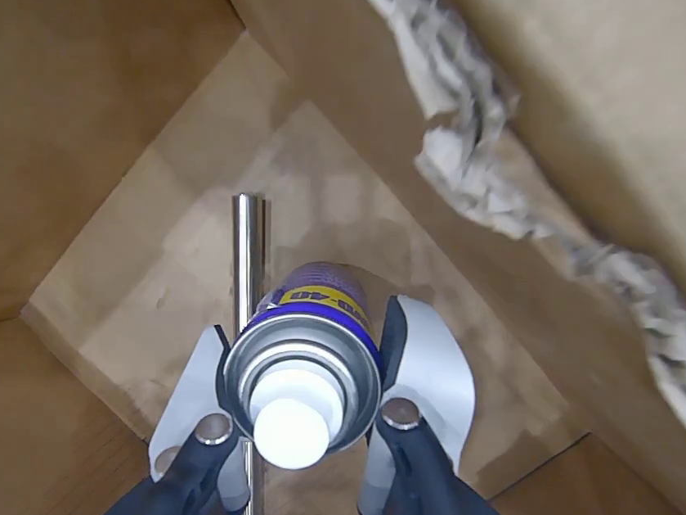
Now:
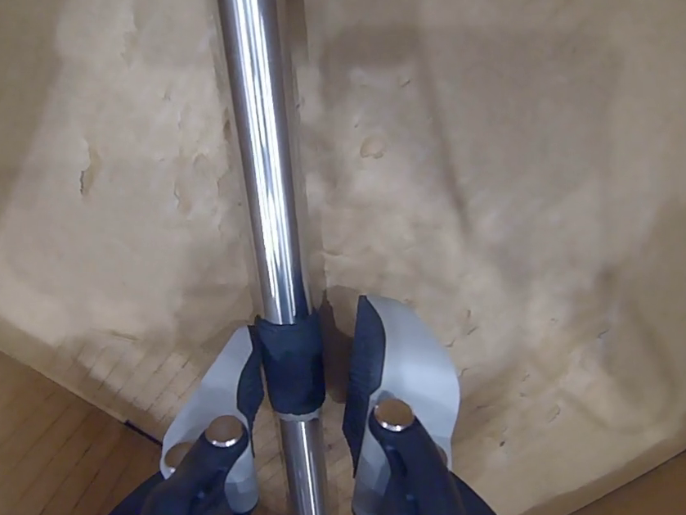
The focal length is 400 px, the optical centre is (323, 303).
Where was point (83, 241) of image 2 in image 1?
[150, 331]
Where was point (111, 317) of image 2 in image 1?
[152, 372]
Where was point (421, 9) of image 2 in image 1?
[317, 255]
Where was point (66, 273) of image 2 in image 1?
[136, 345]
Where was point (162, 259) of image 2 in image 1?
[187, 344]
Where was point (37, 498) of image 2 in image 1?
[91, 465]
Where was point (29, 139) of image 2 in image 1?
[138, 281]
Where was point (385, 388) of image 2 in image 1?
moved
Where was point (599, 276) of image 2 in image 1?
hidden
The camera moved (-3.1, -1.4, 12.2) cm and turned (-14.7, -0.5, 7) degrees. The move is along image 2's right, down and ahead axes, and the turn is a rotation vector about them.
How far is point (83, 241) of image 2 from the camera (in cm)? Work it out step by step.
Same point in image 1: (150, 331)
Lens distortion: small
Corrected for the turn = (150, 331) rotated by (14.7, 0.5, -7) degrees = (151, 249)
Disparity in x = 151 - 83 = 68 px
Pixels from centre = 151 - 323 = -172 px
Depth = (focal length * move right - pixels from centre * move ahead) / disparity = (400 * (-3.1) - (-172) * 12.2) / 68 = (-1240 - (-2098.4)) / 68 = 858.4 / 68 = 12.6 cm
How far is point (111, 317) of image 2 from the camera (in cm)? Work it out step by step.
Same point in image 1: (152, 372)
Lens distortion: small
Corrected for the turn = (152, 372) rotated by (14.7, 0.5, -7) degrees = (162, 289)
Disparity in x = 162 - 111 = 51 px
Pixels from centre = 162 - 323 = -161 px
Depth = (focal length * move right - pixels from centre * move ahead) / disparity = (400 * (-3.1) - (-161) * 12.2) / 51 = (-1240 - (-1964.2)) / 51 = 724.2 / 51 = 14.2 cm
